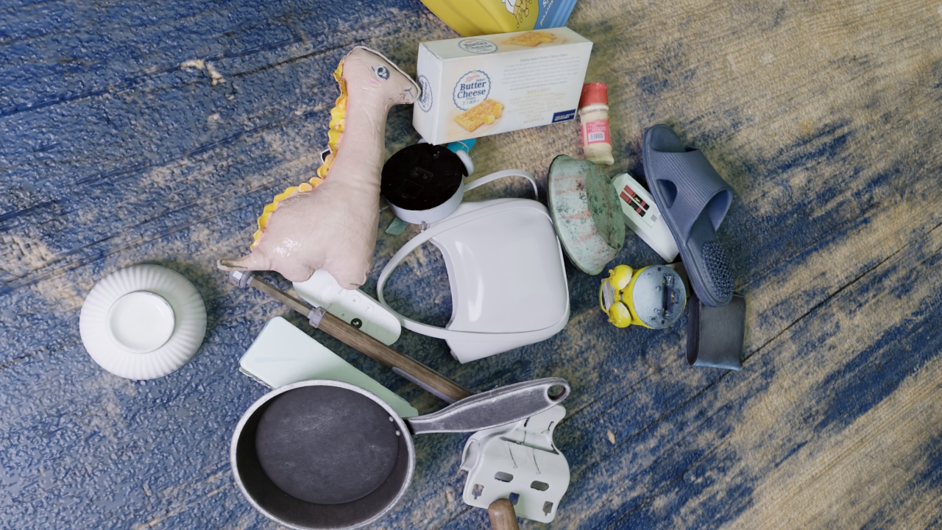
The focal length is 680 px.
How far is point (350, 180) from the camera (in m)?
0.678
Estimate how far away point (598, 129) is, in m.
0.867
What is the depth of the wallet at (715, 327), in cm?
95.9
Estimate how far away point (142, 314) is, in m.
0.634
